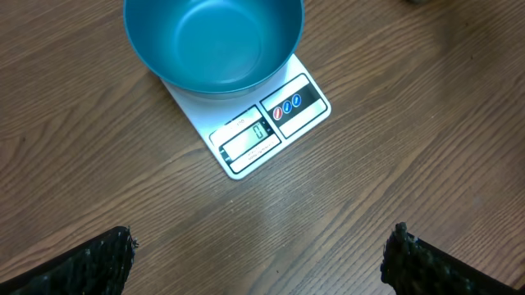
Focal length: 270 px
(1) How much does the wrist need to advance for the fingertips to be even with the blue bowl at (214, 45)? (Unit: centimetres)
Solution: Approximately 26 cm.
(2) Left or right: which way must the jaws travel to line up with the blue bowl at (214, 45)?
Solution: Going by the photo, left.
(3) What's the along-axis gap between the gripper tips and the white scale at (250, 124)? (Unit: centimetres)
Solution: Close to 22 cm.
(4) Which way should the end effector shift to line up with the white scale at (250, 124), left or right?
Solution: Easy: left.
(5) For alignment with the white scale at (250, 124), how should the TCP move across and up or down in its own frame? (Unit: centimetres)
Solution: It's 2 cm to the left and 4 cm down.
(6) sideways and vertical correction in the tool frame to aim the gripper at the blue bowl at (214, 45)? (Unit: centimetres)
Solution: In gripper coordinates, pointing the fingers straight at the blue bowl at (214, 45) calls for a shift of 6 cm to the left and 4 cm up.
